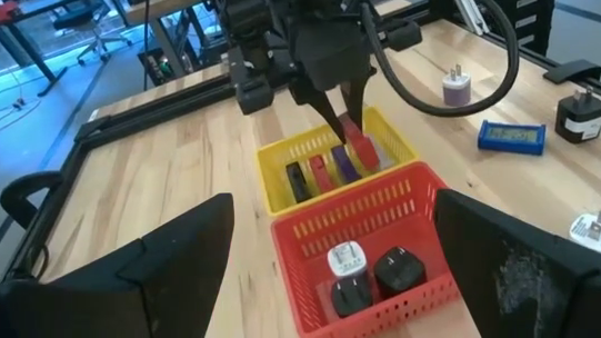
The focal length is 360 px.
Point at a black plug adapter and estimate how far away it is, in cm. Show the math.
Pixel: (400, 270)
Edge pixels: (377, 281), (419, 259)
Apparent size = √((419 - 377)² + (281 - 259)²) = 47 px
Actual size ≈ 3.7 cm
Depth = focal length × actual size / apparent size = 360 × 3.7 / 47 = 28.3 cm
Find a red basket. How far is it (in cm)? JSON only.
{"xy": [378, 214], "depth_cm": 34.2}
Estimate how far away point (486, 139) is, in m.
0.393
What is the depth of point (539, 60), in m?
0.502
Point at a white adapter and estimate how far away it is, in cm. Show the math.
Pixel: (346, 259)
Edge pixels: (329, 262), (364, 256)
Apparent size = √((364 - 329)² + (262 - 256)²) = 36 px
Actual size ≈ 2.9 cm
Depth = focal length × actual size / apparent size = 360 × 2.9 / 36 = 29.0 cm
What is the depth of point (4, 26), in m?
3.806
